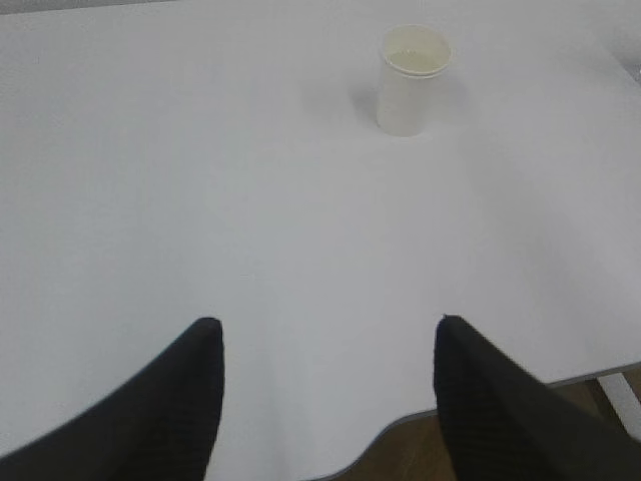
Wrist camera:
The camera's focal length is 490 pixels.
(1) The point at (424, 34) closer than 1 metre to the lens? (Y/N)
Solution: Y
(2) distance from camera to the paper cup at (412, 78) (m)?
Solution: 0.442 metres
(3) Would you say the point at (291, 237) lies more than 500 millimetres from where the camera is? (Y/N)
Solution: N
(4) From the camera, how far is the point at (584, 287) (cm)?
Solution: 40.7 centimetres
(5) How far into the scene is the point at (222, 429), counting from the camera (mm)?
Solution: 326 millimetres
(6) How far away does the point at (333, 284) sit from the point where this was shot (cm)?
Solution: 39.7 centimetres
